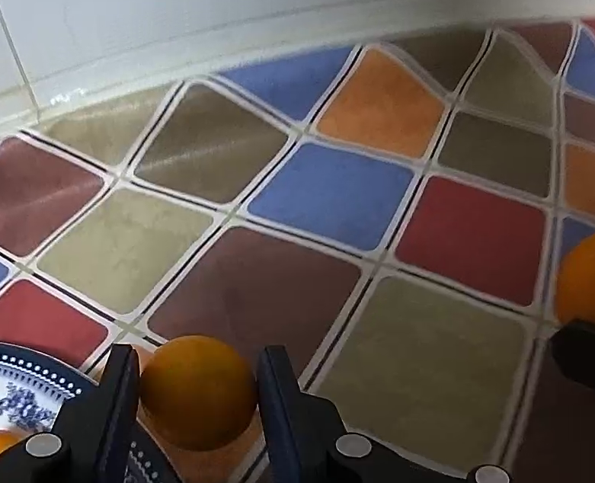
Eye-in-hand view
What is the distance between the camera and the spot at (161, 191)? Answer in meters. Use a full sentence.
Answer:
From the viewpoint of this photo, the spot at (161, 191) is 0.245 meters away.
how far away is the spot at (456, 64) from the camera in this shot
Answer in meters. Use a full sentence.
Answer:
The spot at (456, 64) lies at roughly 0.291 meters from the camera.
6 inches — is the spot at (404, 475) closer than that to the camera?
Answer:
Yes
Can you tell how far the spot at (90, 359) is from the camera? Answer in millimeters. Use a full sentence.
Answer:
The distance from the camera to the spot at (90, 359) is 172 millimeters.
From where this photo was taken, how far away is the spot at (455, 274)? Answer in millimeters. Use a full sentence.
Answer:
The camera sees the spot at (455, 274) at a depth of 198 millimeters.
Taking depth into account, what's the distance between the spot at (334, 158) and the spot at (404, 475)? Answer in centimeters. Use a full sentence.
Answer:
Measured in 3D, the distance from the spot at (334, 158) to the spot at (404, 475) is 20.7 centimeters.
